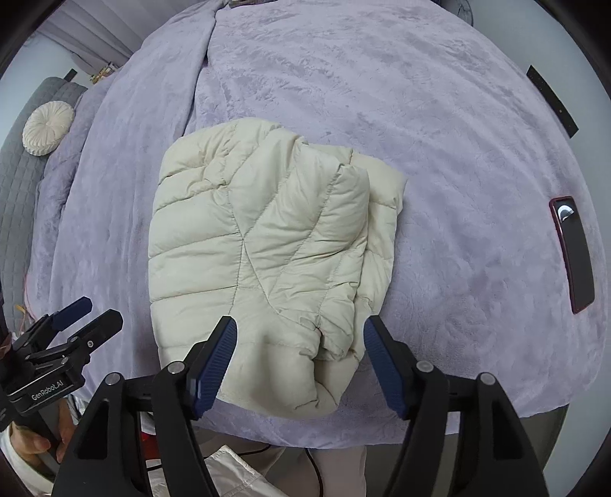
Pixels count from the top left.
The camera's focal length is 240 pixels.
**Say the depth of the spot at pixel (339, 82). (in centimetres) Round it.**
Roughly 26 cm.

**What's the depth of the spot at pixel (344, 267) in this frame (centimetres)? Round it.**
Roughly 20 cm.

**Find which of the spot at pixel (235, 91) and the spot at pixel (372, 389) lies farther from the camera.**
The spot at pixel (235, 91).

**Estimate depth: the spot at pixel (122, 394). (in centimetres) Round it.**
Roughly 5 cm.

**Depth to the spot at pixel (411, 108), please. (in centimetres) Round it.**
Roughly 22 cm.

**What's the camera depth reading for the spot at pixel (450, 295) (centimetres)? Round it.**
Roughly 20 cm.

